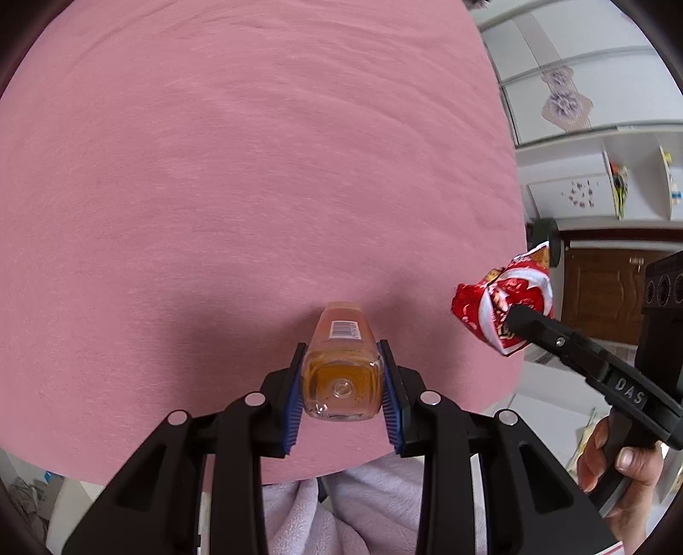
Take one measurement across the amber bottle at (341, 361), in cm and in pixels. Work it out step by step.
Physical size ≈ 2.8 cm
Edge pixels: (302, 361), (381, 361)
Apparent size = 381 − 302 = 79 px
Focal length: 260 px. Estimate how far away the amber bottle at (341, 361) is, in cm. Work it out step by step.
Depth = focal length × physical size / apparent size = 260 × 2.8 / 79 = 9.2 cm
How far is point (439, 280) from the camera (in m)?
0.304
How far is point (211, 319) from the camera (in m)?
0.193
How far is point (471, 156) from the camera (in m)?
0.339
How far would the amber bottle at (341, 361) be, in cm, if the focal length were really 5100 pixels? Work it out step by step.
Depth = focal length × physical size / apparent size = 5100 × 2.8 / 79 = 180.8 cm
